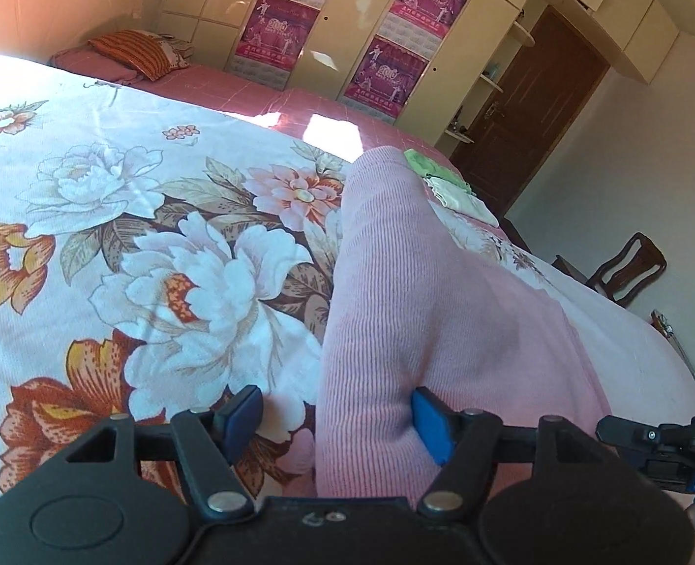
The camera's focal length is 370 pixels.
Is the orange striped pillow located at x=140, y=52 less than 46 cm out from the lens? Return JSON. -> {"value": false}
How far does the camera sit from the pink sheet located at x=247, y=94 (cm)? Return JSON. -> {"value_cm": 140.3}
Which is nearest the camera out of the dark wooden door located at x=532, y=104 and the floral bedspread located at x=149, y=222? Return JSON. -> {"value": "floral bedspread"}
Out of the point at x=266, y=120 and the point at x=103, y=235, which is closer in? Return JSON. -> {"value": "point at x=103, y=235"}
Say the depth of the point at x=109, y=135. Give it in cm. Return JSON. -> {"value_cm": 22.8}
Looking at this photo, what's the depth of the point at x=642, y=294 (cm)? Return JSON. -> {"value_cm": 180.9}
